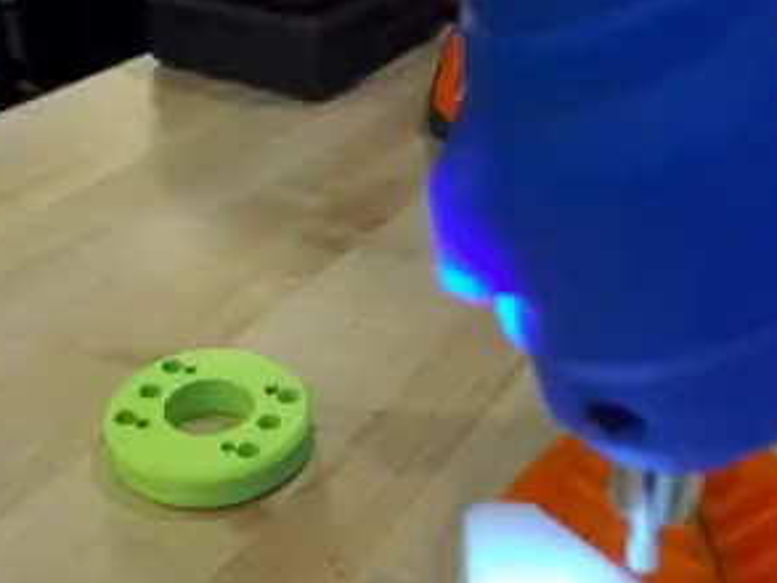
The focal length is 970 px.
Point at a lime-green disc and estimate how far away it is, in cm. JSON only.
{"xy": [208, 414], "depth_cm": 43.8}
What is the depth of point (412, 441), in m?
0.438
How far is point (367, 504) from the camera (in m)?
0.404
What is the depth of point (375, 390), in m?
0.464
